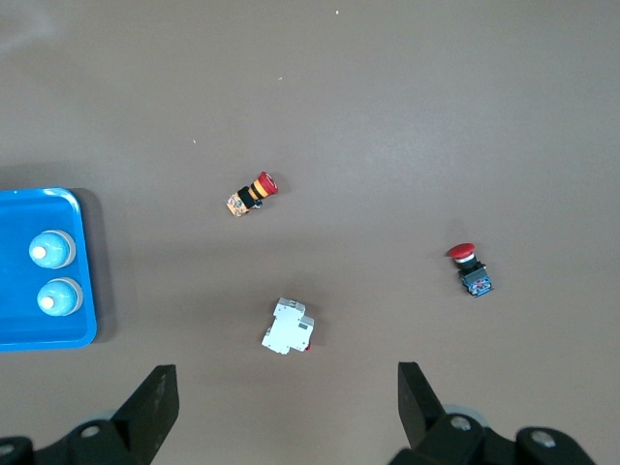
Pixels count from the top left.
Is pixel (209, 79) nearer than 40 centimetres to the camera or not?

no

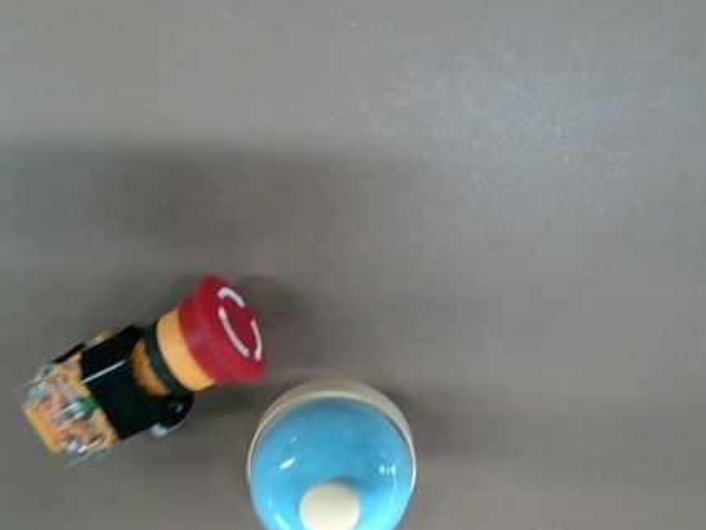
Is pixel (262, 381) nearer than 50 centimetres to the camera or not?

yes

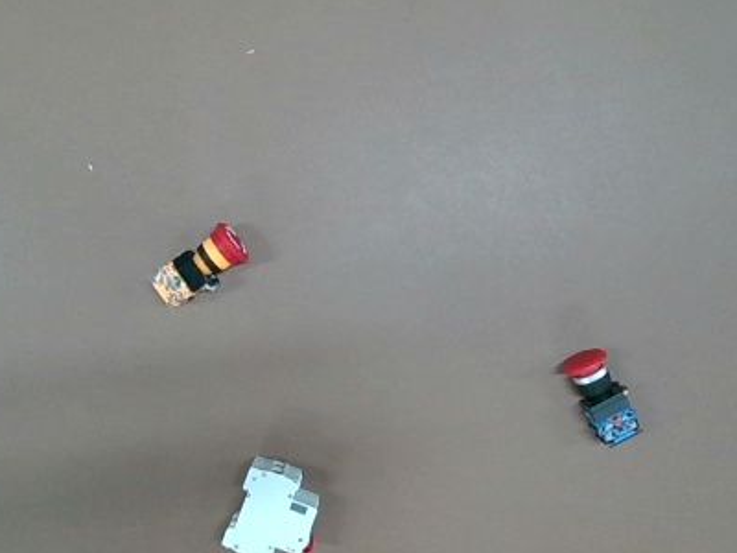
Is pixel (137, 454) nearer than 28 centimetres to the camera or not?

no

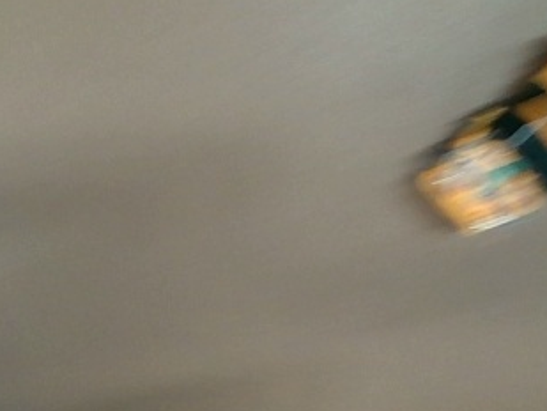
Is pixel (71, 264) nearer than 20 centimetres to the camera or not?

no

